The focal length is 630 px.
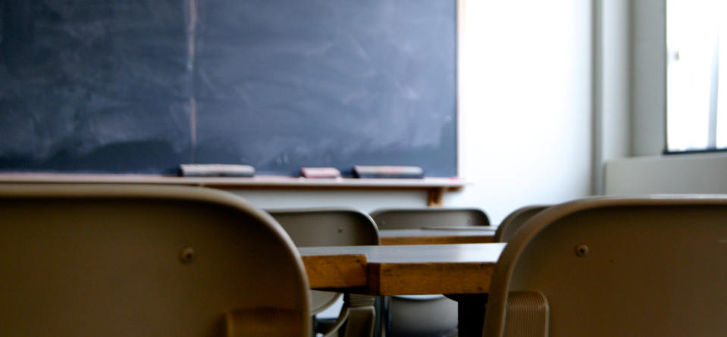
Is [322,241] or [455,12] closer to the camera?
[322,241]

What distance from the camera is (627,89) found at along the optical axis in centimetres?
472

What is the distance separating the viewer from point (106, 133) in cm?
347

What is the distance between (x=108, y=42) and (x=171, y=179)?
86 centimetres

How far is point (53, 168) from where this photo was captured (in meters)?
3.35

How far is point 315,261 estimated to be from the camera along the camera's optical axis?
0.80 m

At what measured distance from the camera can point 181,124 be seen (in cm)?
361

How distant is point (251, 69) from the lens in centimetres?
380

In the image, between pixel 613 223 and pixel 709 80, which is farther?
pixel 709 80

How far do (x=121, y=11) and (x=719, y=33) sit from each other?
3.68m

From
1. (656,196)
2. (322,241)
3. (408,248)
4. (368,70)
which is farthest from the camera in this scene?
(368,70)

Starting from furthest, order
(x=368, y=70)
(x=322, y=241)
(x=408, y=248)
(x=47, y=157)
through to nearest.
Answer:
(x=368, y=70)
(x=47, y=157)
(x=322, y=241)
(x=408, y=248)

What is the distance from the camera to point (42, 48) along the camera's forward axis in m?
3.41

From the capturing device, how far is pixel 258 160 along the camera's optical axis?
375 cm

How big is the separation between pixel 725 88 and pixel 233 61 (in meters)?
3.06

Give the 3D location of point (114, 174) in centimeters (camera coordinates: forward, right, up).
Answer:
(347, -138, -3)

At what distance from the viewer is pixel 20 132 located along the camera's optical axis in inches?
131

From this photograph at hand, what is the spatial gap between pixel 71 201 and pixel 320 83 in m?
3.43

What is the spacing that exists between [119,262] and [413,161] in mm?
3555

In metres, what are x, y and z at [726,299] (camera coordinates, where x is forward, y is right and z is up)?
(0.75, 0.43, -0.16)

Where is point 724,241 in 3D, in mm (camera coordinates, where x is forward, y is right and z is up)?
(734, 423, -86)

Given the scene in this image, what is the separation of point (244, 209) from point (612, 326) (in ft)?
1.50

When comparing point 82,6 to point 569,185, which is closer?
point 82,6
